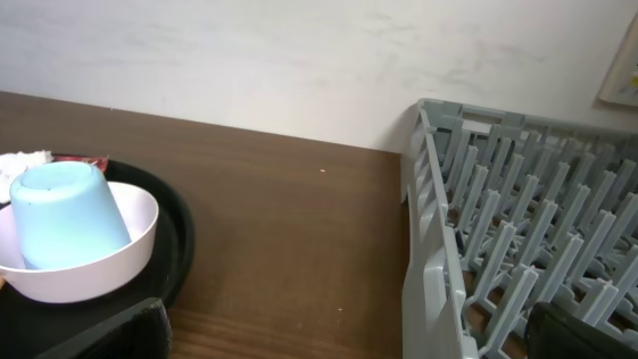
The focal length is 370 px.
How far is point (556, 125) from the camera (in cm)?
54.8
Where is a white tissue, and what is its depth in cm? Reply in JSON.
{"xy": [6, 166], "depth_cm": 37.8}
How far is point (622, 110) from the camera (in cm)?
55.2
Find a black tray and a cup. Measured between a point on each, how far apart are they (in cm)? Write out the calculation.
Black tray: pixel (29, 325), depth ≈ 26.6 cm
Cup: pixel (68, 219), depth ≈ 26.4 cm
Offset in the image plane ≈ 8.3 cm
Depth offset = 26.6 − 26.4 = 0.2 cm
Straight-line distance = √(offset in the image plane² + depth offset²) = √(8.3² + 0.2²) = 8.3 cm
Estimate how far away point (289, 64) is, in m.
0.570
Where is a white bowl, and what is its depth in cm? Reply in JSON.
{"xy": [84, 282], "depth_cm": 27.5}
